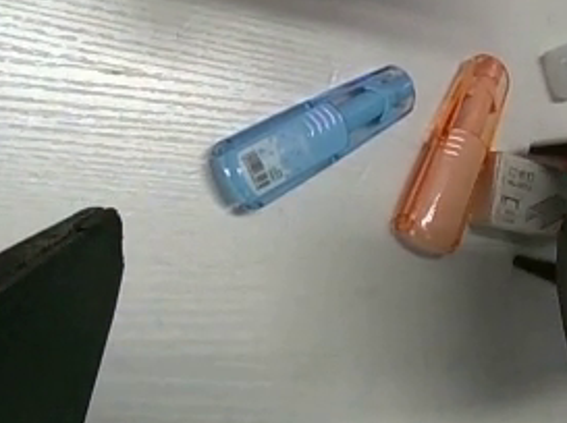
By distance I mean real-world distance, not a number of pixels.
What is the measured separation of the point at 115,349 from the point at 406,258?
114 mm

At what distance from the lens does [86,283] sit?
138 mm

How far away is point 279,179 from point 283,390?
0.08 meters

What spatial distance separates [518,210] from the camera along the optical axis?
0.33 meters

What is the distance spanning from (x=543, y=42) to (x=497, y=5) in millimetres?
28

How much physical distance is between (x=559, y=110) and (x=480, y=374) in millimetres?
120

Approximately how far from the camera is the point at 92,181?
10.87 inches

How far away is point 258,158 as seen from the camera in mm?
283

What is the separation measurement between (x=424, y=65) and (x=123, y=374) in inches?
6.43

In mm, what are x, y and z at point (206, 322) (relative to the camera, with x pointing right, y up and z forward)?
(-26, -38, 290)

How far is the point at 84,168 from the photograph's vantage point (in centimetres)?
27.5

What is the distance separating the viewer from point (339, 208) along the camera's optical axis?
12.18 inches

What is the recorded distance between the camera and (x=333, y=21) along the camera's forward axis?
0.31 metres

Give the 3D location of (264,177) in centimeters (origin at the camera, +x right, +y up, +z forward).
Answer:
(-0.6, 1.2, 28.4)

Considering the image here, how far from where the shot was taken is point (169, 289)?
28.6 cm

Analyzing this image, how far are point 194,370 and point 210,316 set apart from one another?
0.062 feet

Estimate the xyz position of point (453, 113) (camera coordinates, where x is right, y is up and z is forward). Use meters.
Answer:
(0.068, 0.040, 0.320)

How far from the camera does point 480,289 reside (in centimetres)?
33.3
